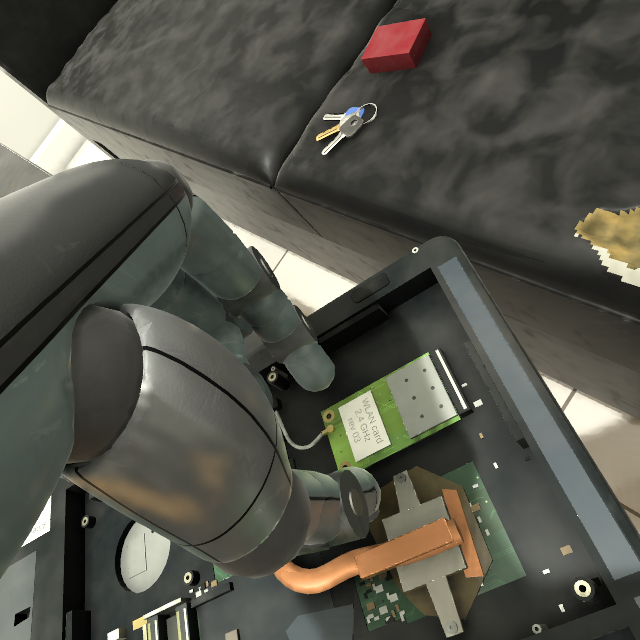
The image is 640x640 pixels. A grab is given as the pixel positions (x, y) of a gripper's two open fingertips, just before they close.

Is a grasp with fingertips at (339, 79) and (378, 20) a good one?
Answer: No

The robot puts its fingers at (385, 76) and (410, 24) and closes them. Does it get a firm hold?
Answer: Yes

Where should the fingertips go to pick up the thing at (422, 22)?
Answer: [[370, 85], [408, 19]]

